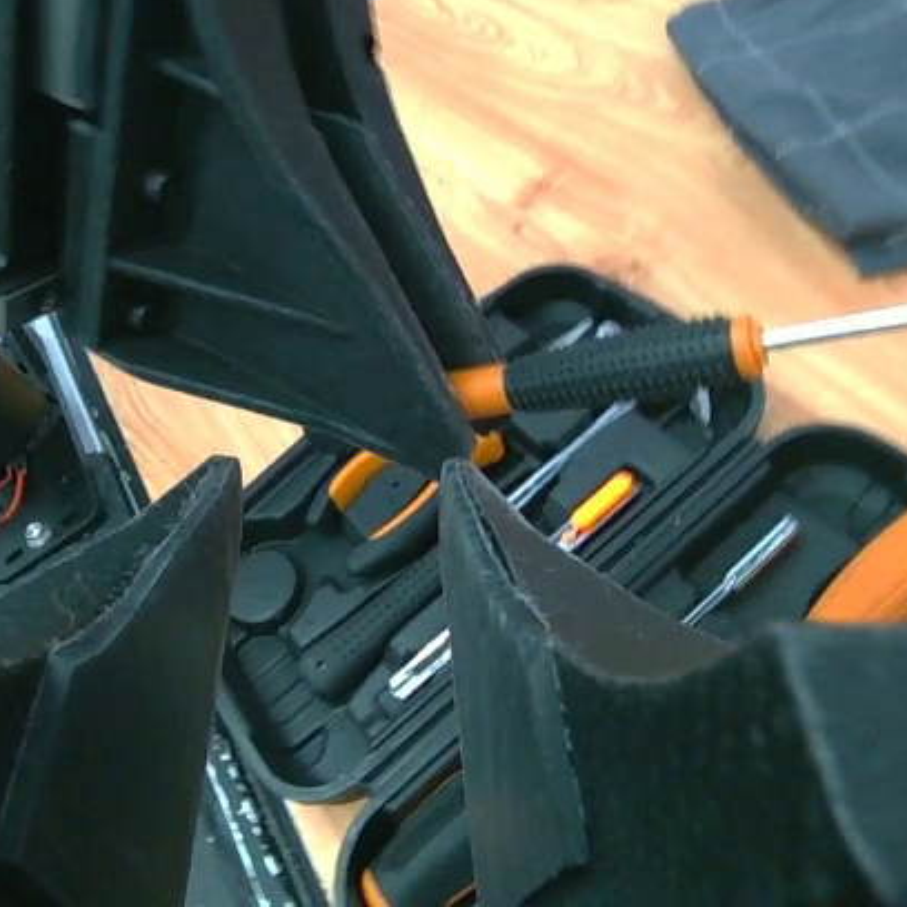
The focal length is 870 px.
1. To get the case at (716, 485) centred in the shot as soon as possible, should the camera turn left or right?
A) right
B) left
A
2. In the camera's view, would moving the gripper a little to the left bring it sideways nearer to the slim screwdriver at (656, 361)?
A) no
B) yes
A
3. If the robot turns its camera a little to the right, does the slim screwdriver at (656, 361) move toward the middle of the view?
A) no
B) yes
B
